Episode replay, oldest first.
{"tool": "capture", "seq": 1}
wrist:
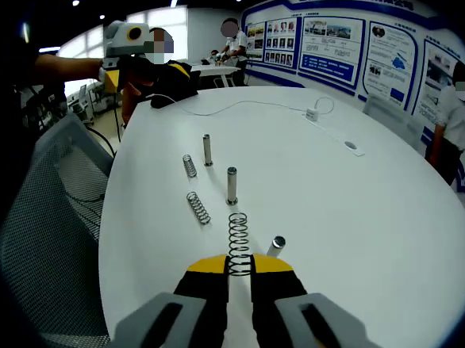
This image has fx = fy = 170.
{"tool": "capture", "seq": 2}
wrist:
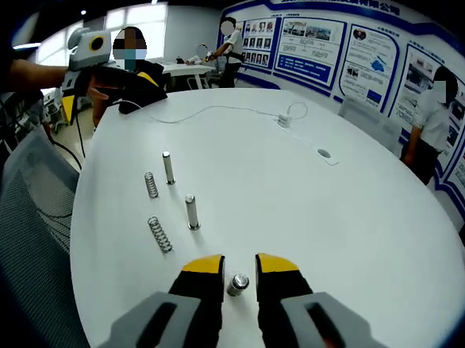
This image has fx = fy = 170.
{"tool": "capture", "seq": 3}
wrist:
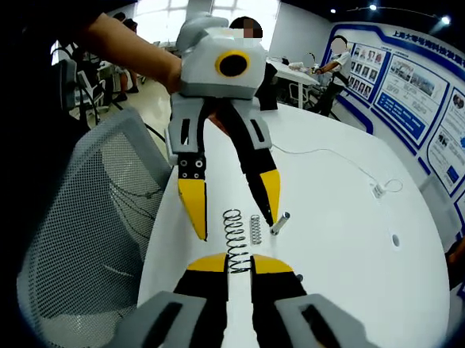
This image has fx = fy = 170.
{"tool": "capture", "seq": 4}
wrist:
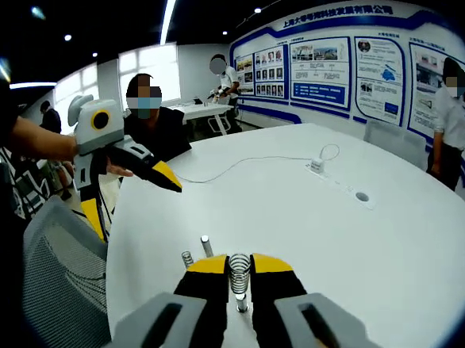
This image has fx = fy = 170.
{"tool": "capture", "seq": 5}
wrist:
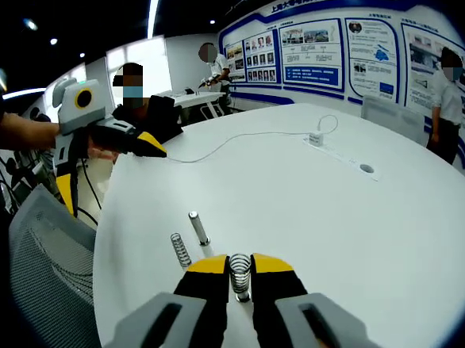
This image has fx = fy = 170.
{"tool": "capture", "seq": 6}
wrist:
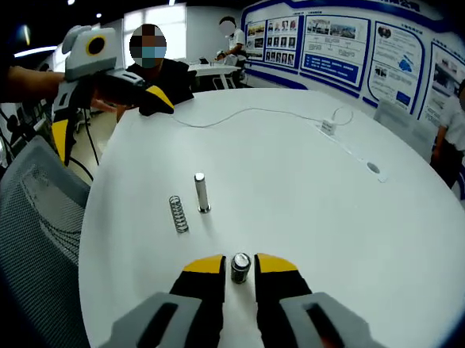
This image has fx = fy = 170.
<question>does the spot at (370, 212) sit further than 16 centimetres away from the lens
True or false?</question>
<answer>true</answer>
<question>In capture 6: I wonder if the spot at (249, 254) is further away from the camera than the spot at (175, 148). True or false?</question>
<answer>false</answer>
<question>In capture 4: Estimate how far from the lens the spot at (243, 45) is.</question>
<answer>327.7 centimetres</answer>
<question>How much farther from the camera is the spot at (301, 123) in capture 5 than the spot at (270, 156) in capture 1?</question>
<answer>29.4 centimetres</answer>
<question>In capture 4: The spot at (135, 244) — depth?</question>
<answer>27.2 centimetres</answer>
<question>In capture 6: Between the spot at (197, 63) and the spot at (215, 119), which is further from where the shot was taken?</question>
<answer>the spot at (197, 63)</answer>
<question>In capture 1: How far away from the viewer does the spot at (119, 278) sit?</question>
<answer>13.8 centimetres</answer>
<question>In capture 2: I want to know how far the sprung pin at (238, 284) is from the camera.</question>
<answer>11.5 centimetres</answer>
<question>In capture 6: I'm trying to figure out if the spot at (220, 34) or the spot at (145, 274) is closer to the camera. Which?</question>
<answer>the spot at (145, 274)</answer>
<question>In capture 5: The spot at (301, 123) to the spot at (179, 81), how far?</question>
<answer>429.4 centimetres</answer>
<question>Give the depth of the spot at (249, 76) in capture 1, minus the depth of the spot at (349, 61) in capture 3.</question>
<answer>233.3 centimetres</answer>
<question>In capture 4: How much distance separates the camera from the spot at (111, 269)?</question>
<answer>21.3 centimetres</answer>
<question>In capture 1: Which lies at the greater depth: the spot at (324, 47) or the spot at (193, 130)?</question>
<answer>the spot at (324, 47)</answer>
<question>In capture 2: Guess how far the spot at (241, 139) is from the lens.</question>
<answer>40.9 centimetres</answer>
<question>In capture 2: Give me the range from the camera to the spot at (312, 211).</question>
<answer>25.5 centimetres</answer>
